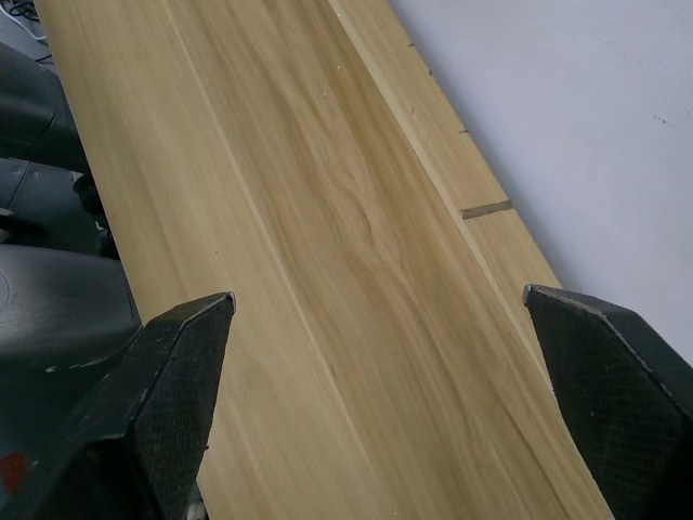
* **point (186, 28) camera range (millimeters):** 340
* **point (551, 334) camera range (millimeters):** 94
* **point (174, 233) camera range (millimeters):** 295
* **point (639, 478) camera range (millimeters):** 65
